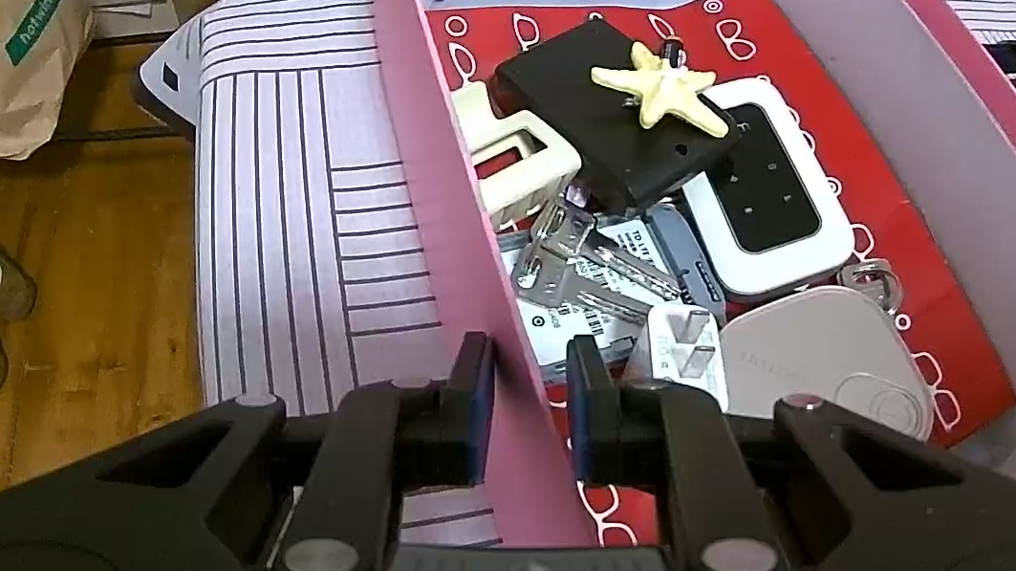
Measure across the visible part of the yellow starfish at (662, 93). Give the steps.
True size ≈ 5.1 cm
Edge pixels: (599, 67), (718, 117)
Size in the image = sqrt((718 - 599)^2 + (117 - 67)^2) = 129 px
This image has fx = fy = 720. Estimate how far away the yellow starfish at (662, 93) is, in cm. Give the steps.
Distance from the camera = focal length * true size / size in the image = 720 * 5.1 / 129 = 28.5 cm
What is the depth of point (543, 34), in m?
0.331
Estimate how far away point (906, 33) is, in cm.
27.2
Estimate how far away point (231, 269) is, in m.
0.267
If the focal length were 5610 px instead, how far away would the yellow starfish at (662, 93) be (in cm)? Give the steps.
Distance from the camera = focal length * true size / size in the image = 5610 * 5.1 / 129 = 221.8 cm
